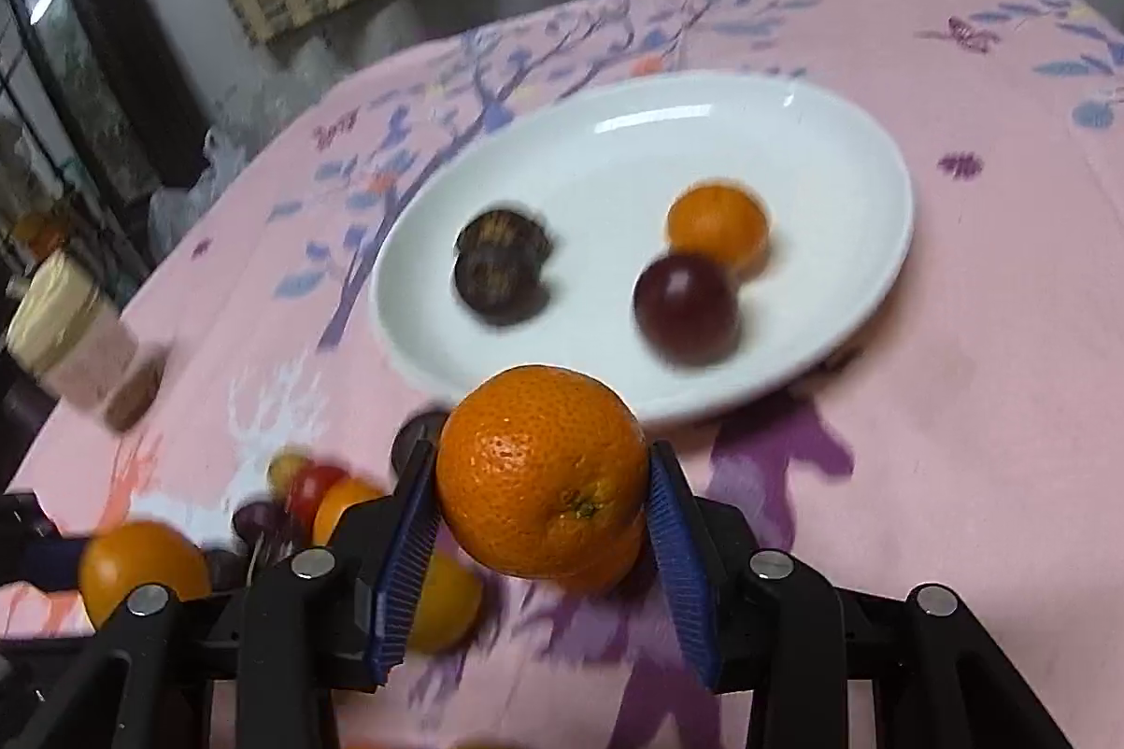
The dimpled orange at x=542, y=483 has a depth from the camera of 10.0cm.
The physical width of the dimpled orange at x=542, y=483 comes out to 4.2cm.
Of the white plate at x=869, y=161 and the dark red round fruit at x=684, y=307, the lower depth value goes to the dark red round fruit.
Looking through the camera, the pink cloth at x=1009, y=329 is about 16.3cm away.
